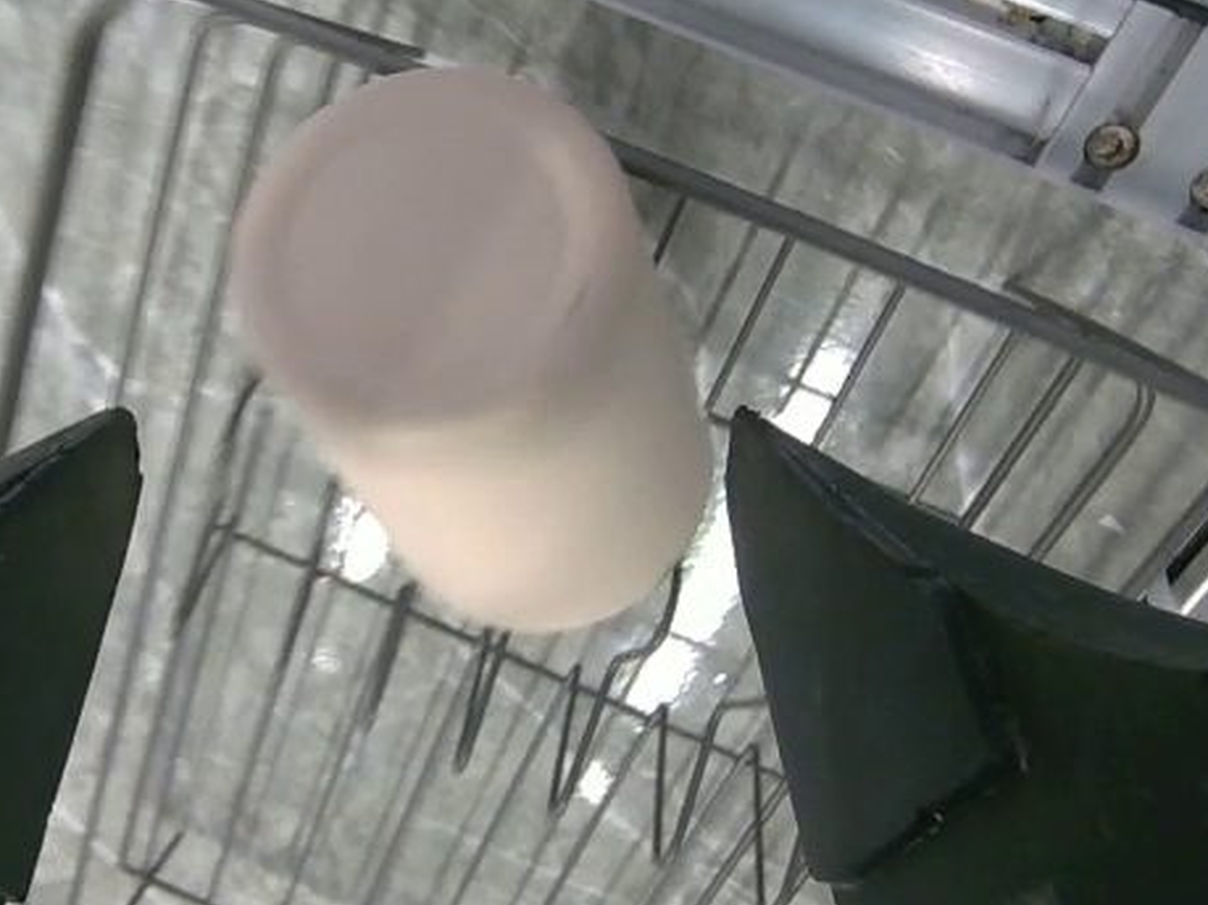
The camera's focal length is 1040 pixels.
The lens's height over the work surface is 293 millimetres.
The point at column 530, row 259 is 151 millimetres above the work surface.
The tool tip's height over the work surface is 166 millimetres.
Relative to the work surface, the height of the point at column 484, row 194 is 146 millimetres.
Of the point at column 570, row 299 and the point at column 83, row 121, the point at column 83, row 121 is lower.
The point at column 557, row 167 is 143 millimetres above the work surface.
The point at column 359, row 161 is 142 millimetres above the work surface.
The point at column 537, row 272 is 152 millimetres above the work surface.
